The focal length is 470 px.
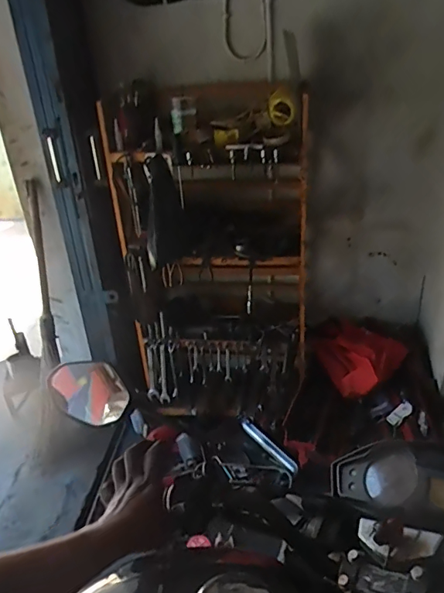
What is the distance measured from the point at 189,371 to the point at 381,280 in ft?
2.743

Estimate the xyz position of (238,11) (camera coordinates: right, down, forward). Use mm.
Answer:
(54, -923, 1525)

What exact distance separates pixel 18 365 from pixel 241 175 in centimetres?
130.1

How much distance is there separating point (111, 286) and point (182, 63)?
792mm

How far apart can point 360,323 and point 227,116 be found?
0.945 meters

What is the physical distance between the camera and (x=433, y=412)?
1.601 m

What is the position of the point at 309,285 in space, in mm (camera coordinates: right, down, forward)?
(357, -46, 1927)

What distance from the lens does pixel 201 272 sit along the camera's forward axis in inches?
68.39

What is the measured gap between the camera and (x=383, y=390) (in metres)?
1.709

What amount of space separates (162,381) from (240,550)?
1255 mm

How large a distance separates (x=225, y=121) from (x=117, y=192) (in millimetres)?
422

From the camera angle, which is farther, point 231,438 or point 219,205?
point 231,438

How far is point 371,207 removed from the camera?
1754mm

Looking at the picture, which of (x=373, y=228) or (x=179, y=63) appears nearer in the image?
(x=179, y=63)

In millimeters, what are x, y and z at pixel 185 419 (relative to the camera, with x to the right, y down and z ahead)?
(-143, 478, 1831)

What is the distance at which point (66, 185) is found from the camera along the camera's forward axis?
157.4 cm

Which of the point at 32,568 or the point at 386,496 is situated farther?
the point at 386,496

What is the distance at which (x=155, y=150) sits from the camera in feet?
4.838

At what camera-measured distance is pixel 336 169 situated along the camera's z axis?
1770mm

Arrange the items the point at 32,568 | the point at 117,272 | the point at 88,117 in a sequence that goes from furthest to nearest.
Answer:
the point at 117,272, the point at 88,117, the point at 32,568

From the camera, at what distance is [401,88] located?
1613mm

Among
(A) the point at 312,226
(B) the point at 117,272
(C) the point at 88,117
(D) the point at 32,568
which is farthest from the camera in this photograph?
(A) the point at 312,226

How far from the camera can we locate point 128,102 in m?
1.552
